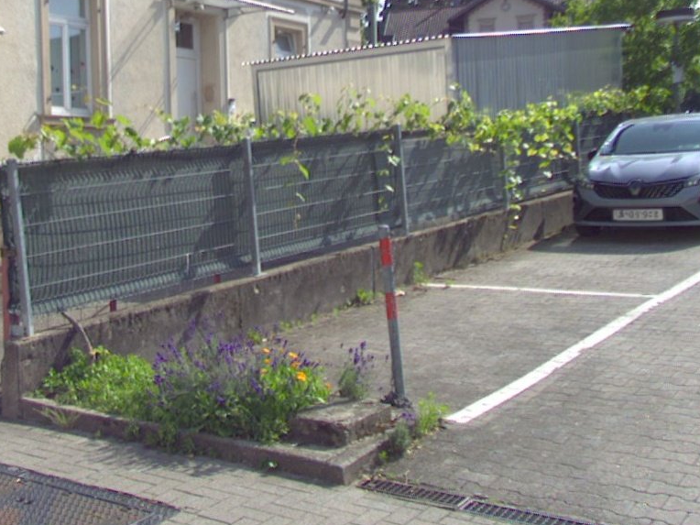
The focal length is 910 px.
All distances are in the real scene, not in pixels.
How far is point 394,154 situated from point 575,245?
2886 mm

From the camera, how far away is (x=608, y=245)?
36.6 feet

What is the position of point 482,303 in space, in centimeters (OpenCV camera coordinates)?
(110, 33, 830)

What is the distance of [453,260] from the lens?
34.1ft

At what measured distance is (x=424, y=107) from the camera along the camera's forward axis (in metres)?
9.71

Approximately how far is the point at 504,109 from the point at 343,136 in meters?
3.39

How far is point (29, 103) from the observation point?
42.5 ft

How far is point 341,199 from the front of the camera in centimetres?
876

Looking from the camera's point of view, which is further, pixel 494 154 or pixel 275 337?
pixel 494 154

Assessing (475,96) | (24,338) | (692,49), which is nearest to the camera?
(24,338)

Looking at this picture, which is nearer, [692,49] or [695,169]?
[695,169]

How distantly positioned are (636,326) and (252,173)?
3047 millimetres

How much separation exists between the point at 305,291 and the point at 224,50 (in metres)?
9.95

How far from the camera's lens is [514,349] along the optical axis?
263 inches

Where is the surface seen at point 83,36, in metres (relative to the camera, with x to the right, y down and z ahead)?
(-4.25, -3.54, 14.09)

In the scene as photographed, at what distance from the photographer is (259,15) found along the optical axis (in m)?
17.9

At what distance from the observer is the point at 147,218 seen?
6587 mm

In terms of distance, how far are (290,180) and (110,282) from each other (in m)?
2.33

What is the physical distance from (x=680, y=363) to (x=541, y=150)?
20.3ft

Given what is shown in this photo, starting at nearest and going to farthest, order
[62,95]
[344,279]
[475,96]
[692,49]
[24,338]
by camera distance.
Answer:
[24,338] < [344,279] < [475,96] < [62,95] < [692,49]

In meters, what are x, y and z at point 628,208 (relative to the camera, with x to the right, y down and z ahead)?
(3.20, -0.64, 11.62)

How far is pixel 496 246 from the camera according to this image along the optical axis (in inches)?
447

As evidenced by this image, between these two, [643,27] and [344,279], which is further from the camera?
[643,27]
